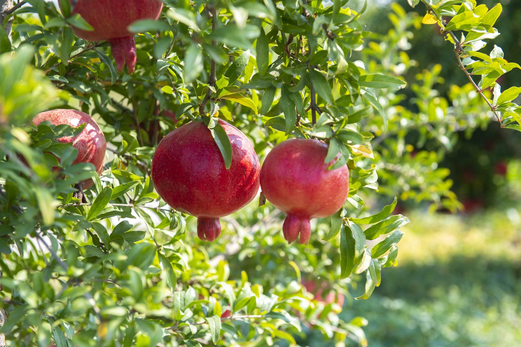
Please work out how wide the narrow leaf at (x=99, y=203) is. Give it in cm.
1.1
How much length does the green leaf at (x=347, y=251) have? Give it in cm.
4.7
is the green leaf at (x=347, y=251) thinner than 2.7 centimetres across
Yes.
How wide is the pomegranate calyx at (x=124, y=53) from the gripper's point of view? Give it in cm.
2.0
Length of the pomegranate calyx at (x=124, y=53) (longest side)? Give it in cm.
3.1
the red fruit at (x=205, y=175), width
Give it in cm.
8.8
